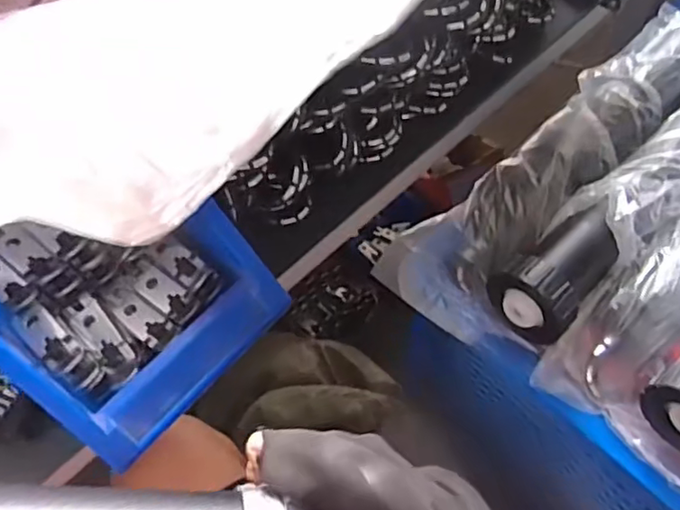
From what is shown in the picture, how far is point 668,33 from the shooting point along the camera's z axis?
1.998 ft

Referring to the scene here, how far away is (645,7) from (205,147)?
0.704 m

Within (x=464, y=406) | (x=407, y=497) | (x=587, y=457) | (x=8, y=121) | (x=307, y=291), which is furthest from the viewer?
(x=307, y=291)

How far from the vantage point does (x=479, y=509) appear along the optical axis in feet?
0.757

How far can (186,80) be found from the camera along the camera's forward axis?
0.363 m

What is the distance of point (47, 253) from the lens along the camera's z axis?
41.7 cm

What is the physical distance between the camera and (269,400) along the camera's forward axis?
747 millimetres

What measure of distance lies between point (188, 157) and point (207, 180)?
19mm

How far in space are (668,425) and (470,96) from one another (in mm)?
317

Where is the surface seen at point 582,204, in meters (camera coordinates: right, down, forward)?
(0.196, -0.042, 0.490)

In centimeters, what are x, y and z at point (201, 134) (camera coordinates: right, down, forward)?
(-8.0, -7.0, 36.0)

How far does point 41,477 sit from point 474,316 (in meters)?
0.336

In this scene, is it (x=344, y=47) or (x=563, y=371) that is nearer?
(x=344, y=47)

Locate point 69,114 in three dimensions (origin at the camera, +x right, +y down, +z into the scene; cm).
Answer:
(-16.3, -8.5, 37.8)

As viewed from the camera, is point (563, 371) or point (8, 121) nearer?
point (8, 121)

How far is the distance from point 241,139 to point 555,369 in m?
0.299

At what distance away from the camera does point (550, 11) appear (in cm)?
57.4

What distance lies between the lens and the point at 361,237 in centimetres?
103.8

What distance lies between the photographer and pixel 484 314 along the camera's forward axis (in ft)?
1.691

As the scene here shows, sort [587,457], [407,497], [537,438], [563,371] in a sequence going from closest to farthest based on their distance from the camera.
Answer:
[407,497]
[563,371]
[587,457]
[537,438]

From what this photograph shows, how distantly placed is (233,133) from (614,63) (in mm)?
431

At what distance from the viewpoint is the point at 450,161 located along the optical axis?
1090mm

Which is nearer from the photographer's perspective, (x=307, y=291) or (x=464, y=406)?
(x=464, y=406)
